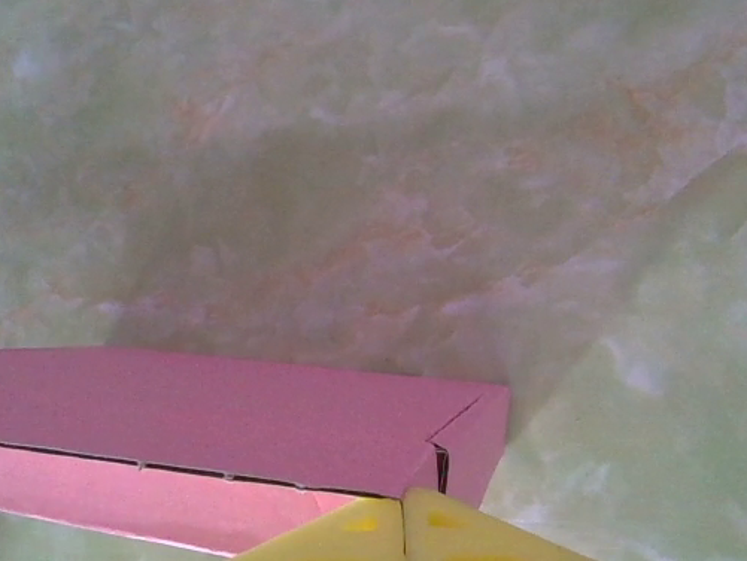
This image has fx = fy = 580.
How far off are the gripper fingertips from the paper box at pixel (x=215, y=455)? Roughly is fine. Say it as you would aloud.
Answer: Forty-nine millimetres
